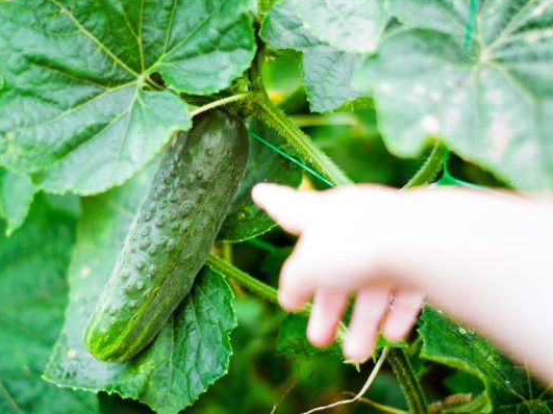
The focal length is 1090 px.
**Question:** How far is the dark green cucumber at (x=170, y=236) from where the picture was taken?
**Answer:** 47.1 cm

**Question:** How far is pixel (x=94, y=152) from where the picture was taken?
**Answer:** 44.8 cm

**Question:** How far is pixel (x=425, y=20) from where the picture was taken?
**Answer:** 41.1 cm

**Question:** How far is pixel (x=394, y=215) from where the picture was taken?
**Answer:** 35.6 cm

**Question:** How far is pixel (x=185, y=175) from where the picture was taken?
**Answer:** 47.1 cm

